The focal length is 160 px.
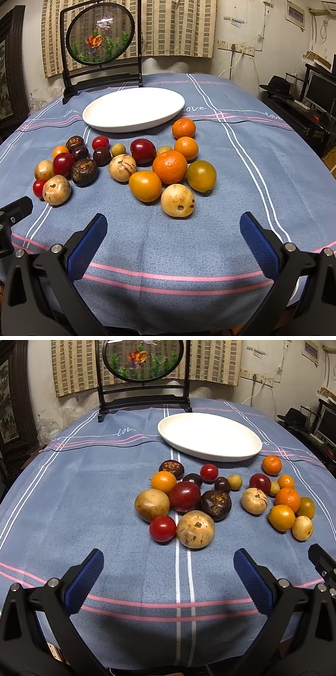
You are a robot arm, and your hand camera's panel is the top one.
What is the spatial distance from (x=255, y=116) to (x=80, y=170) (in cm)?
41.7

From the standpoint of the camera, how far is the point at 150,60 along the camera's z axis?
41.10 inches

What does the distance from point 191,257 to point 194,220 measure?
0.048m

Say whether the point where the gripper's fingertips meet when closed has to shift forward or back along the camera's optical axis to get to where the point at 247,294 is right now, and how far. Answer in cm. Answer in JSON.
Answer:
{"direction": "back", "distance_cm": 3.2}

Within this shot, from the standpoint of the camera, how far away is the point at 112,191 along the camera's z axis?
0.203 m

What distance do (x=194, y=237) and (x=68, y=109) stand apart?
0.535 meters

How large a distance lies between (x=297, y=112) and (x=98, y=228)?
1250 mm

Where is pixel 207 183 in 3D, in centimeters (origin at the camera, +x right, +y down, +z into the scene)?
(4.7, 1.9, 18.6)

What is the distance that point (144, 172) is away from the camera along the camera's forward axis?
18.8cm

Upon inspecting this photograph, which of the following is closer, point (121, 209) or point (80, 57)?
point (121, 209)

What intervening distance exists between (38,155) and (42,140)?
71 mm

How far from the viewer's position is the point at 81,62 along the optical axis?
1.598 feet

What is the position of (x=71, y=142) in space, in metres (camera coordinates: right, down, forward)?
(-0.190, -0.050, 0.268)

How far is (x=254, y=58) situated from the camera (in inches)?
38.59

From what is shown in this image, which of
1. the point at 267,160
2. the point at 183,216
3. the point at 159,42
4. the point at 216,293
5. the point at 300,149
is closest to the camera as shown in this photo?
the point at 216,293

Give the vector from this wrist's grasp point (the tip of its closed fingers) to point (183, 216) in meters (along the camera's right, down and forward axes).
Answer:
(0.010, 0.016, 0.041)

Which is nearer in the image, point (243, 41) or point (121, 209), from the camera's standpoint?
point (121, 209)

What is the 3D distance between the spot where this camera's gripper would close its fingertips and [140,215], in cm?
6.5

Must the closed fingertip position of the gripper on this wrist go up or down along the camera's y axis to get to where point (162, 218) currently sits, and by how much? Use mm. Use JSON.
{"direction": "down", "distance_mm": 21}

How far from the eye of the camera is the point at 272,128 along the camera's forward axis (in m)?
0.322

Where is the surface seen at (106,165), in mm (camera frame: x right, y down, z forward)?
(-98, -4, 243)

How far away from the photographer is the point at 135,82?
66.1cm

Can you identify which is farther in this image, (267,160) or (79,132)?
(79,132)

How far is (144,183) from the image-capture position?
0.582 feet

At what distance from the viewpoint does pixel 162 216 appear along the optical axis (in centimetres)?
17.7

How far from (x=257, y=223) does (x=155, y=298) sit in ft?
0.339

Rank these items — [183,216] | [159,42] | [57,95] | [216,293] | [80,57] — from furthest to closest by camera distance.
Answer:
[57,95], [159,42], [80,57], [183,216], [216,293]
